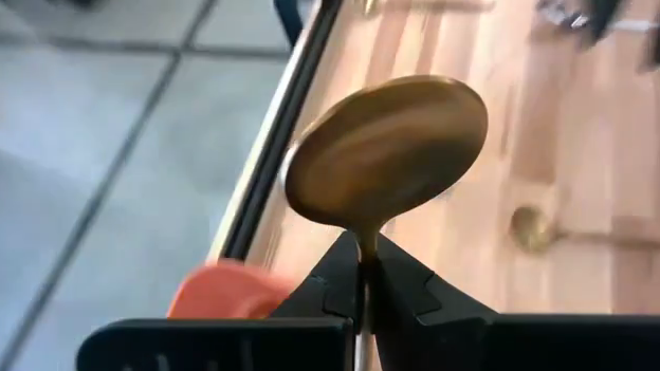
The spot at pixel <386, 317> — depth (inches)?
3.0 in
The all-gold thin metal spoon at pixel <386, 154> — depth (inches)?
3.2 in
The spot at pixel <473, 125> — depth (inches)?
3.1 in
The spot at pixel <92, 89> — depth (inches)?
80.0 in
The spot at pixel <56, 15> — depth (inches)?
98.2 in
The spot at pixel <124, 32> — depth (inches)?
86.3 in
